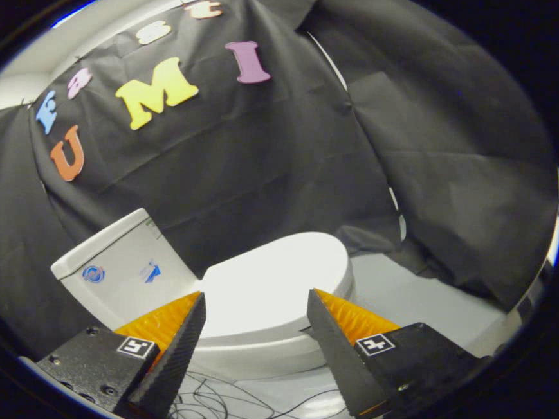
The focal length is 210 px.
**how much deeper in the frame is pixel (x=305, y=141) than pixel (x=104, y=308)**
approx. 0.702 meters

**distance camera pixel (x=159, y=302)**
approx. 0.437 meters

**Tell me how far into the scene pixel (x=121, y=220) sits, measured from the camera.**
approx. 0.444 meters

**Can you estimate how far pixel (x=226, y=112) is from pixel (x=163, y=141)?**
approx. 0.353 meters

